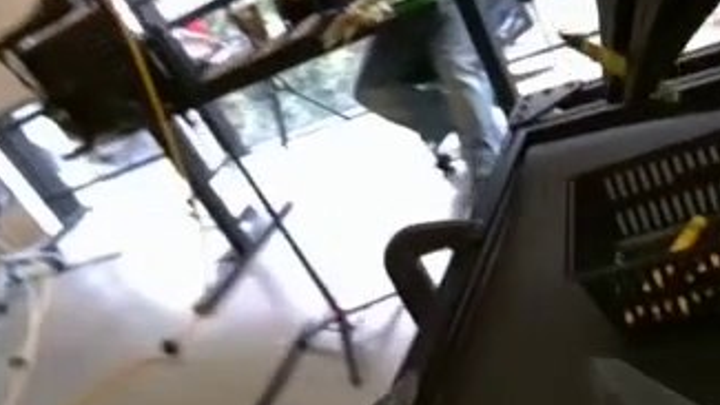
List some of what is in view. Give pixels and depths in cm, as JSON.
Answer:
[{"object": "person", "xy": [457, 80], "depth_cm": 242.5}]

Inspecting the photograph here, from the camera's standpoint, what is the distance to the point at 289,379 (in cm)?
208.5

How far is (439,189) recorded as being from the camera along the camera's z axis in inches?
101.79

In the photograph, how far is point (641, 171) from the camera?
1.363 ft

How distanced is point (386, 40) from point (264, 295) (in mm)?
1002

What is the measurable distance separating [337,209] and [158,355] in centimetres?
87.2

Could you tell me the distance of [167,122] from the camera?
2.286 meters

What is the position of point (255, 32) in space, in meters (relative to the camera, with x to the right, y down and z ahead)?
(-0.325, -0.538, 2.379)

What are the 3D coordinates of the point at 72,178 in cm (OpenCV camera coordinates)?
(-148.5, -11.5, 387.2)

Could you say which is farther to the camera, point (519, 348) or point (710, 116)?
point (710, 116)

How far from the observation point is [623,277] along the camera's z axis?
1.109 ft

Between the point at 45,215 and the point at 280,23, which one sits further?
the point at 45,215

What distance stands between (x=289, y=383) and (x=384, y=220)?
0.772m

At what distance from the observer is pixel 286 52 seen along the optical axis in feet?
6.498

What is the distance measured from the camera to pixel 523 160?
589 mm

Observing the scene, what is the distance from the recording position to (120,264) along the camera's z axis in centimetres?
362.9

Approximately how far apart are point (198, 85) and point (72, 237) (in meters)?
2.219

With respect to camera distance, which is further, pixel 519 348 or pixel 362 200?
pixel 362 200
